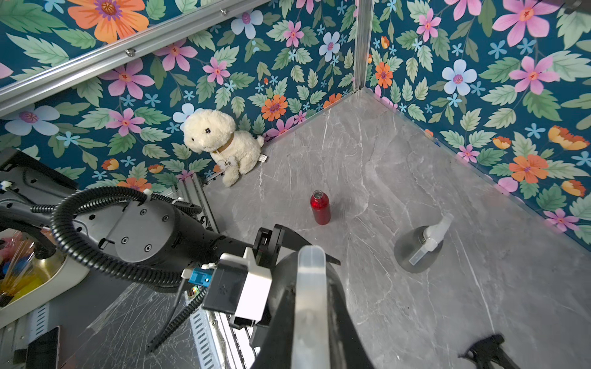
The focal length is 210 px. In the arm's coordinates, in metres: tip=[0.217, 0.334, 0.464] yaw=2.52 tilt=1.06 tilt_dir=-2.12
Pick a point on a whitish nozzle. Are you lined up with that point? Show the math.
Whitish nozzle: at (310, 288)
Going straight down, the gripper lands at: (306, 298)
Offset right in the image ~ 0.004 m
Offset up in the image ~ 0.002 m
Image right, in the arm's axes = (cos(yaw), sin(yaw)) = (cos(2.52), sin(2.52)) = (-0.813, 0.582)
Image up, in the arm's axes = (-sin(yaw), cos(yaw)) = (-0.582, -0.813)
Move = offset right * image right + offset up * image up = 0.004 * (-0.813, 0.582) + 0.002 * (-0.582, -0.813) = (-0.004, 0.001) m
Target = tip + move = (0.217, 0.334) + (-0.004, 0.001) = (0.213, 0.335) m
Distance to move = sqrt((-0.004)**2 + 0.001**2) = 0.004 m
Lined up (within 0.02 m)? 0.004 < 0.02, so yes
